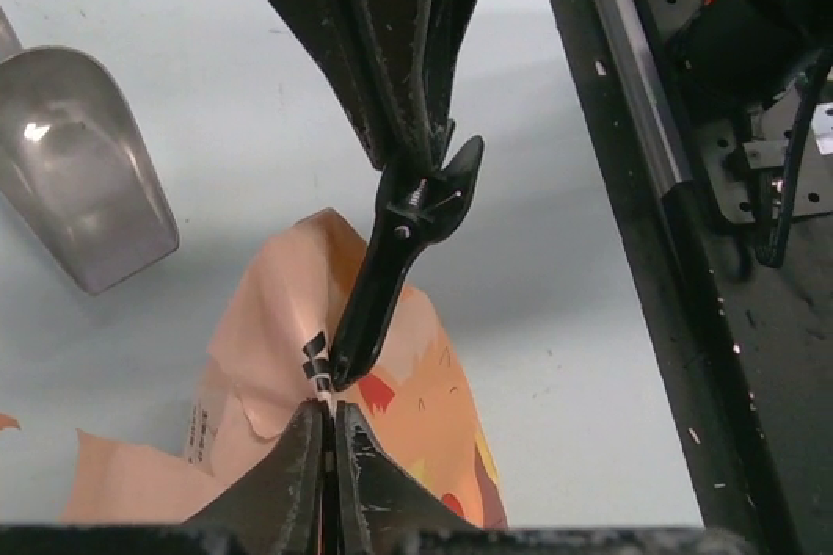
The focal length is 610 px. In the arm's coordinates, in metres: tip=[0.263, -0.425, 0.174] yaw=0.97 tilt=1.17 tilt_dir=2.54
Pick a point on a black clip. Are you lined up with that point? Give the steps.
Black clip: at (419, 209)
Where the gripper would land, going straight down: (333, 462)
Offset right in the image ≈ 0.024 m
Offset up in the image ≈ 0.052 m
Image right, in the arm's axes = (cos(yaw), sin(yaw)) = (cos(0.97), sin(0.97)) = (0.565, 0.825)
Image up, in the arm's axes = (-sin(yaw), cos(yaw)) = (-0.825, 0.565)
Move = offset right * image right + offset up * image up = 0.024 * (0.565, 0.825) + 0.052 * (-0.825, 0.565) = (-0.029, 0.049) m
Target = tip + move = (0.263, -0.425) + (-0.029, 0.049) = (0.234, -0.376) m
Distance to move = sqrt((-0.029)^2 + 0.049^2) = 0.057 m
Lined up (within 0.02 m)? 0.057 >= 0.02, so no
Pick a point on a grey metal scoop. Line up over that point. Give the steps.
Grey metal scoop: at (50, 124)
Where the gripper would land, going straight down: (333, 462)
Offset right in the image ≈ -0.160 m
Offset up in the image ≈ 0.185 m
Image right, in the arm's axes = (cos(yaw), sin(yaw)) = (cos(0.97), sin(0.97)) = (0.565, 0.825)
Image up, in the arm's axes = (-sin(yaw), cos(yaw)) = (-0.825, 0.565)
Move = offset right * image right + offset up * image up = -0.160 * (0.565, 0.825) + 0.185 * (-0.825, 0.565) = (-0.243, -0.027) m
Target = tip + move = (0.263, -0.425) + (-0.243, -0.027) = (0.020, -0.452) m
Distance to move = sqrt((-0.243)^2 + (-0.027)^2) = 0.244 m
Lined up before the move (within 0.02 m)? 0.244 >= 0.02, so no
